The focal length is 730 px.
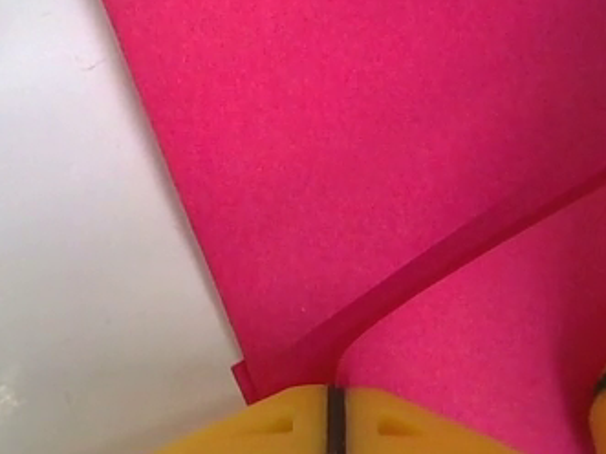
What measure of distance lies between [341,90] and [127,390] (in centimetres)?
4.9

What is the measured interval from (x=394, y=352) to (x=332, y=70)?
4.0cm

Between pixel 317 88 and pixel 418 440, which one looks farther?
pixel 317 88

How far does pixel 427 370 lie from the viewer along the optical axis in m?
0.100

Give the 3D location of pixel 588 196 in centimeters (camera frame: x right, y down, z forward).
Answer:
(4.3, -0.5, 10.8)

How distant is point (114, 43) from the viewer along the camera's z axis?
9.6cm

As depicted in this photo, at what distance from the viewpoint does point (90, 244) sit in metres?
0.094

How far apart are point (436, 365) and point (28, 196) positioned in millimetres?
58

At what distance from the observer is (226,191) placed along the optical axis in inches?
3.83

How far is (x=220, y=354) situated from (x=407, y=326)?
0.025 m

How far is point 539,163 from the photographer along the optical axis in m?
0.108

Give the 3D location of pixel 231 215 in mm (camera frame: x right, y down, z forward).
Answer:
(-9, -2, 97)

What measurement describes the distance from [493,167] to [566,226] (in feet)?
0.046

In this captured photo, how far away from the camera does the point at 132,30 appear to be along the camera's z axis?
0.315ft

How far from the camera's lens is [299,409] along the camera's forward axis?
0.086 m

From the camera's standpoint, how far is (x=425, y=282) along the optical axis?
102 mm

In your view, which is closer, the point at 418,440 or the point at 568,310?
the point at 418,440

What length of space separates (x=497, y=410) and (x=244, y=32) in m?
0.063

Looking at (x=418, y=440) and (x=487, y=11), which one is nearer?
(x=418, y=440)

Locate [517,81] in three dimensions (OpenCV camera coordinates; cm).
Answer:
(3.3, -2.2, 10.8)

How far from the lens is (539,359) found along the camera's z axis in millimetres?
104
